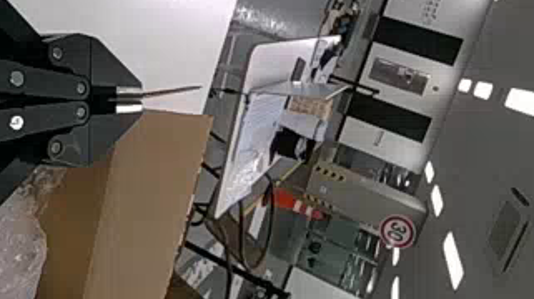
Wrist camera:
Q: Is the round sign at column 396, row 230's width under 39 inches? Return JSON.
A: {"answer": true}
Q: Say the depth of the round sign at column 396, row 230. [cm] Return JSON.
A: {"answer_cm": 465.2}
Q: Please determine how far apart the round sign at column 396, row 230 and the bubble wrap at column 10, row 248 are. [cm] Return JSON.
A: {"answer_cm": 493.8}
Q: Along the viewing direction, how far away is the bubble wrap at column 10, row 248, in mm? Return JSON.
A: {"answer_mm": 268}
